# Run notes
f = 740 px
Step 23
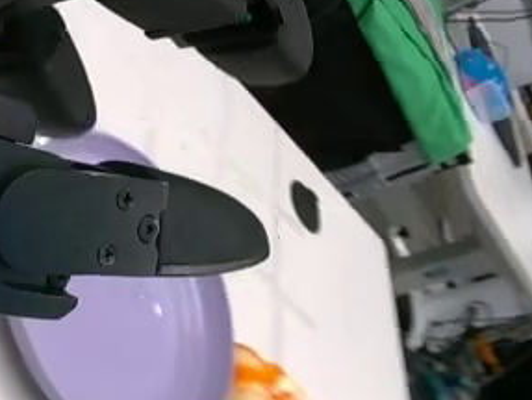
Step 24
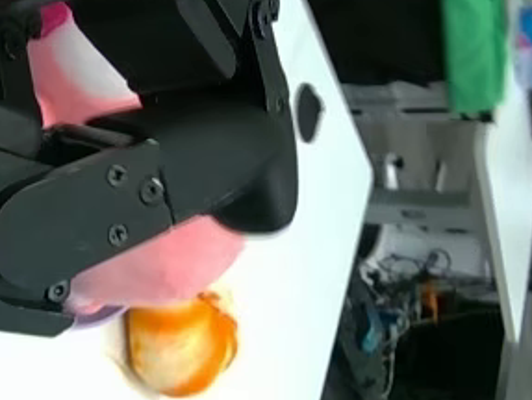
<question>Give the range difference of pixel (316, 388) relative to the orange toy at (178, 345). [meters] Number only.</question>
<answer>0.305</answer>
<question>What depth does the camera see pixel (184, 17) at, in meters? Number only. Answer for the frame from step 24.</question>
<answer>0.122</answer>
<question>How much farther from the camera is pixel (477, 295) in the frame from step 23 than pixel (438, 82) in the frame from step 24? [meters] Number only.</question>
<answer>1.843</answer>
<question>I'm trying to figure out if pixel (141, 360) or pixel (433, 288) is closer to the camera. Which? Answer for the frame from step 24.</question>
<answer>pixel (141, 360)</answer>
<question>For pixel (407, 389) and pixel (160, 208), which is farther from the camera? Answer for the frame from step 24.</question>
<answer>pixel (407, 389)</answer>
